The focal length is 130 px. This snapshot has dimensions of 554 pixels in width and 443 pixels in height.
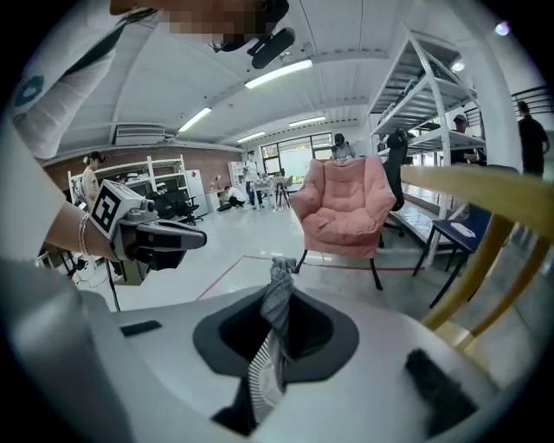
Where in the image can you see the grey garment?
[278, 290]

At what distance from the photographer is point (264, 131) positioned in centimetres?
444.8

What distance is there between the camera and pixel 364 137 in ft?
13.418

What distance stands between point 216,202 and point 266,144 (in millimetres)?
3284

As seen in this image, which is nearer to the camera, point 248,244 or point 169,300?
point 169,300

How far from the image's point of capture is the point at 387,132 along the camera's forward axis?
1.630 m

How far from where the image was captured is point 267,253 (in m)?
1.391

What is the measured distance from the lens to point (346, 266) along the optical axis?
97.5 cm

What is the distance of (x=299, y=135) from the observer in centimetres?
486.7

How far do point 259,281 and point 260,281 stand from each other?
15 millimetres

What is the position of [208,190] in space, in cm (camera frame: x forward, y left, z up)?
(453.1, 273.7, 121.6)

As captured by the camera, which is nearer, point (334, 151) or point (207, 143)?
point (334, 151)

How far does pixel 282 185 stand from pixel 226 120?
2.917m

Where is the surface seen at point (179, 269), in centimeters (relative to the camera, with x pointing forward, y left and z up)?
(122.0, 113.9, -53.1)

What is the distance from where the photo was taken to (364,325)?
509 mm

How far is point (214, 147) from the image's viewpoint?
14.709 feet

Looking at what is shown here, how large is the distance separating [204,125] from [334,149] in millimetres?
3965
